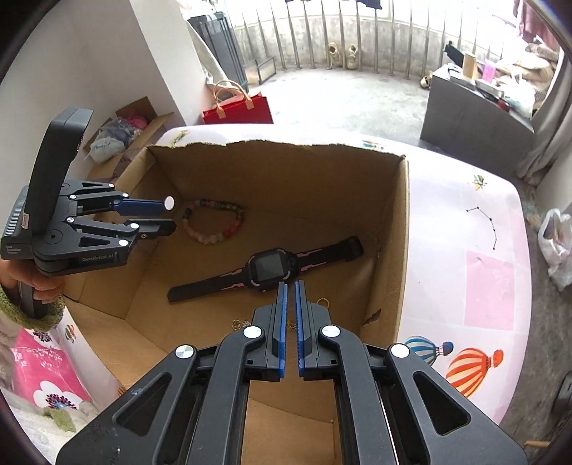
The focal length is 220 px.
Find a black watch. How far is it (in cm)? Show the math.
Position in the image: (271, 267)
Opposite edges: (259, 252), (269, 289)
Span in the image = √((269 − 259)² + (289 − 252)²) = 38 px
Physical span ≈ 3.9 cm
Depth = focal length × physical span ÷ span in the image = 220 × 3.9 ÷ 38 = 22.6 cm
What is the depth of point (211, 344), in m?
0.204
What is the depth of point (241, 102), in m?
0.882
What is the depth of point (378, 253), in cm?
21.4
